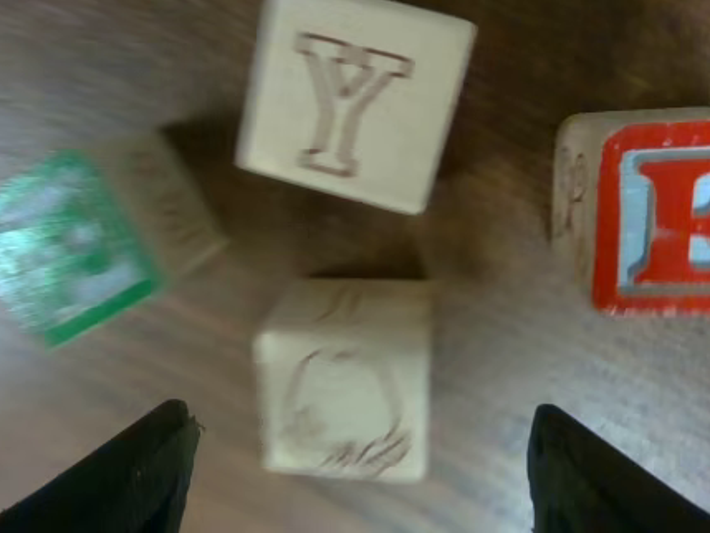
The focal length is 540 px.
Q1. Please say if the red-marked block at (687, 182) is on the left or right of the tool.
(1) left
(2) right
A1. 2

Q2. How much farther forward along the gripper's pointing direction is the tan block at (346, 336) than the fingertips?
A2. 0.006 metres

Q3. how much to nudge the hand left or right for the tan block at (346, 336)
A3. left 0.002 metres

